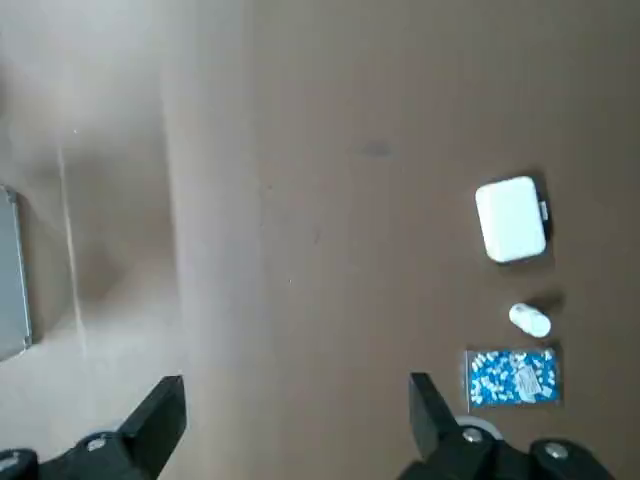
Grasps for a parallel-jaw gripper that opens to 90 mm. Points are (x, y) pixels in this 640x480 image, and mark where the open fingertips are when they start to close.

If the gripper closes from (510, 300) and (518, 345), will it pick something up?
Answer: No

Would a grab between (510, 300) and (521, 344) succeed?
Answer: No

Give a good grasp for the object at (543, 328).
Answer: [[518, 334], [539, 303]]

